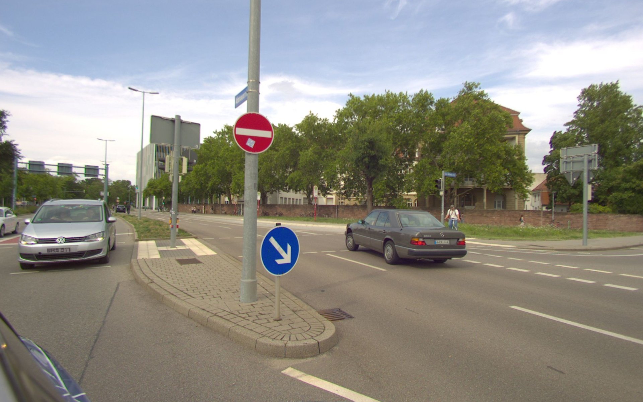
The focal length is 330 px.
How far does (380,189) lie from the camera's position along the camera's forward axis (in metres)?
47.2

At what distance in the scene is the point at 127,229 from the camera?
21.0m

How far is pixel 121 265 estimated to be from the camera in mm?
8459

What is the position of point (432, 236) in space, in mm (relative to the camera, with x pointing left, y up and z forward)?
(-2535, -777, 7326)

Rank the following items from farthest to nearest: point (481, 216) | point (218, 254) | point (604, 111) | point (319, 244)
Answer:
point (604, 111)
point (481, 216)
point (319, 244)
point (218, 254)

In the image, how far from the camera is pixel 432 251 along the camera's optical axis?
738cm

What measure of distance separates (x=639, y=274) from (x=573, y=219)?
4299cm

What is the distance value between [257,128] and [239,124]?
0.26m

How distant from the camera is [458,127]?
1856 inches

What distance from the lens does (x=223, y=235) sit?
56.0 feet

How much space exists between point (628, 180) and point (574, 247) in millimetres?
44545

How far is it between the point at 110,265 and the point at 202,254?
255 cm

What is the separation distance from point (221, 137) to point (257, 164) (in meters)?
10.2

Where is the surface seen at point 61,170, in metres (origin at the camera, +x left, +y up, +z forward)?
(37.73, 4.23, 49.49)

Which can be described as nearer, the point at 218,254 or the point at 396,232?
the point at 396,232

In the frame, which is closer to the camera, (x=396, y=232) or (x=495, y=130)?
(x=396, y=232)

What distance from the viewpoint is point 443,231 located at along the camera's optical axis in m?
7.54

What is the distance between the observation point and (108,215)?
10.5 metres

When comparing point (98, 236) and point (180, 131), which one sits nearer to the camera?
point (98, 236)

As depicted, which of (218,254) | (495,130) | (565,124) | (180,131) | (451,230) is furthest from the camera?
(565,124)

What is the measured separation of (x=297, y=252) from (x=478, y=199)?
53913 millimetres

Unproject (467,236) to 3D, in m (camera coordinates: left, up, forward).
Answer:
(-3.40, -0.81, 7.56)

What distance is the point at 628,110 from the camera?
172 ft
